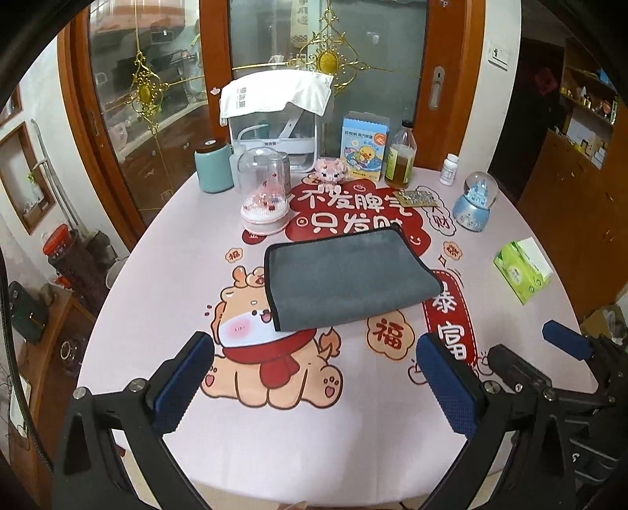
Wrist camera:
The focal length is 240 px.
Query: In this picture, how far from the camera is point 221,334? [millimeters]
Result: 355 mm
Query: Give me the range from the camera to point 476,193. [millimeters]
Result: 482 mm
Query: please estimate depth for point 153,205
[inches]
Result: 42.1 in
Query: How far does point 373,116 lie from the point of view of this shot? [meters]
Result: 0.540 m
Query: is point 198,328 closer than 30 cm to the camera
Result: no
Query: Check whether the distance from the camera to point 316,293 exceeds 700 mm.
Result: no
